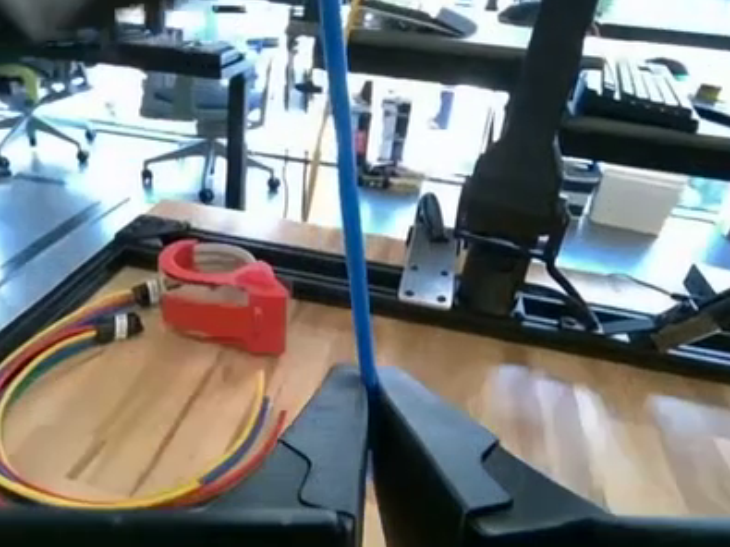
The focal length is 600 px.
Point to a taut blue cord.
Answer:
(348, 174)

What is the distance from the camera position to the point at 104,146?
289.2 centimetres

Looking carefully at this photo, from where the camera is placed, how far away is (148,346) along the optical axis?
1.321ft

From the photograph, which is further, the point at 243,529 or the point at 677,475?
the point at 677,475

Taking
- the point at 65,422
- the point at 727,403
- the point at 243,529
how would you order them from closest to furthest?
1. the point at 243,529
2. the point at 65,422
3. the point at 727,403

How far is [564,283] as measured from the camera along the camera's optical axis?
0.497m

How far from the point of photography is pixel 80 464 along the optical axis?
12.28 inches

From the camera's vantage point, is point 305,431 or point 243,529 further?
point 305,431

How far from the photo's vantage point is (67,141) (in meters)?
2.857

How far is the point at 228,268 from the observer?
1.434ft

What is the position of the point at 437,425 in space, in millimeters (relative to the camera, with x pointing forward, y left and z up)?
(77, -9, -19)

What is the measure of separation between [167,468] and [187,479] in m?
0.015

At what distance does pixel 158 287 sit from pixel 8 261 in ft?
5.962

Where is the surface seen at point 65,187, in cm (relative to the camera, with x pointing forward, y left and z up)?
(246.4, 129.8, 37.3)

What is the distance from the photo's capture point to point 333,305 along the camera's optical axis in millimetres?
475

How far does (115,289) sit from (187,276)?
8.9 centimetres

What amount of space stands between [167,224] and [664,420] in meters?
0.416

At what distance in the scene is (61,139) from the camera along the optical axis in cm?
288.2
